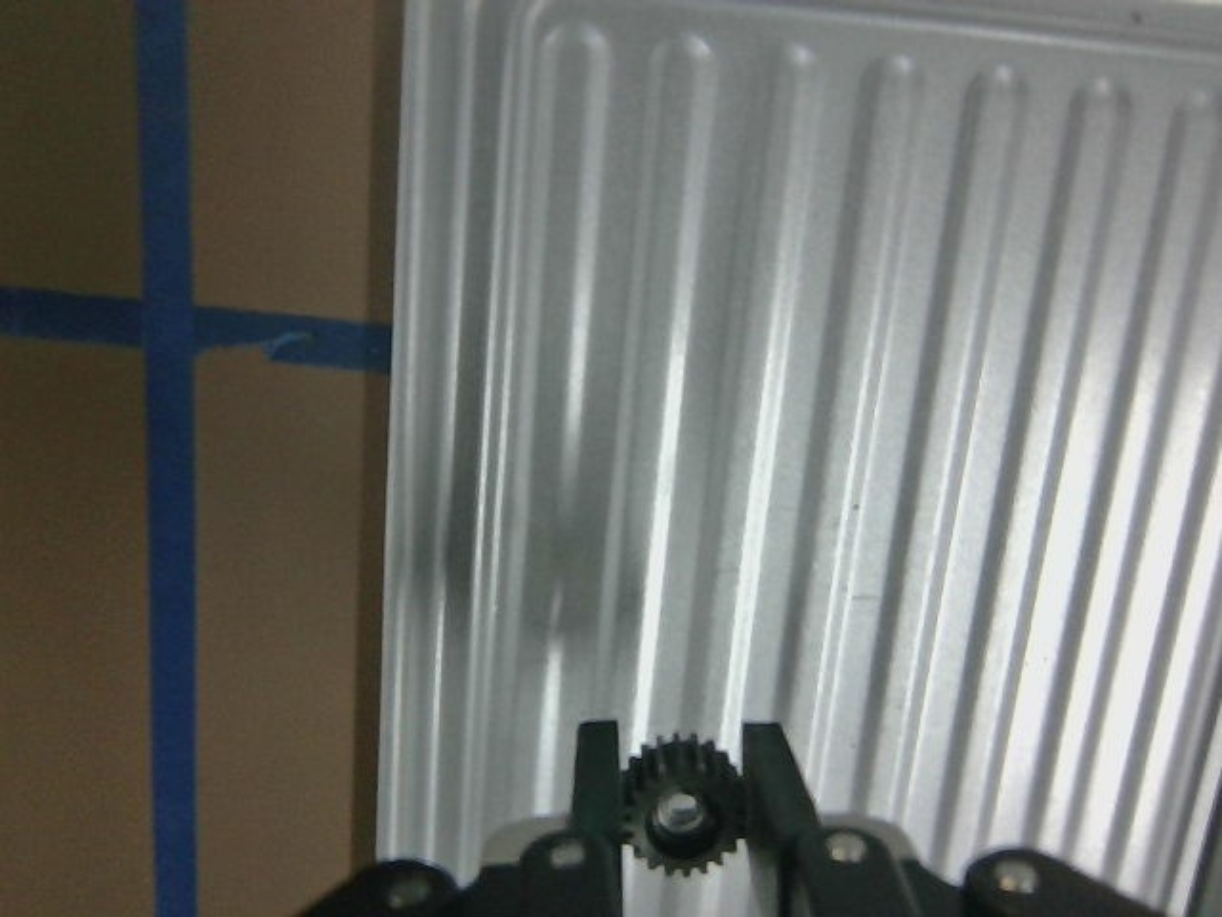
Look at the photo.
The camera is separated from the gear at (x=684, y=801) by 6 in.
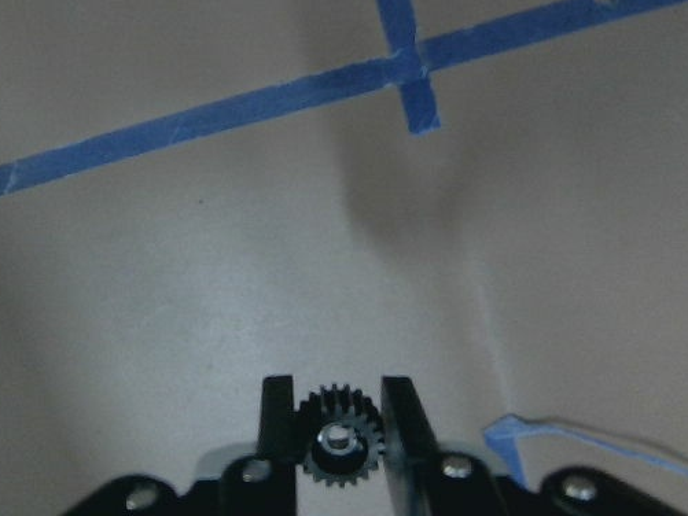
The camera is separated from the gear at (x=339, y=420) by 6 in.
